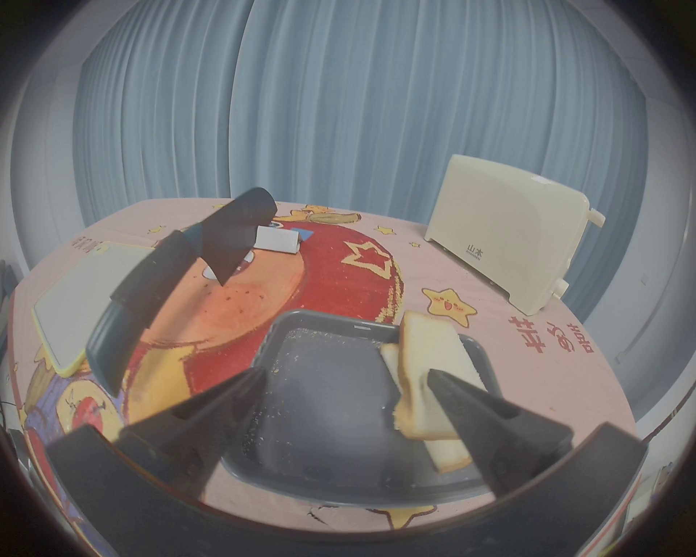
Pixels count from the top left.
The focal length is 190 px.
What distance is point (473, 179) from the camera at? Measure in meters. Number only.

0.22

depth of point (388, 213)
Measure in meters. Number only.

0.89

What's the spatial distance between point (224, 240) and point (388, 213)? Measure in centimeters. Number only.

85

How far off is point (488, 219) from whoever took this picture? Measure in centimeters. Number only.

22

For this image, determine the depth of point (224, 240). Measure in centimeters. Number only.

15

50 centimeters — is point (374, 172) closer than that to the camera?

no

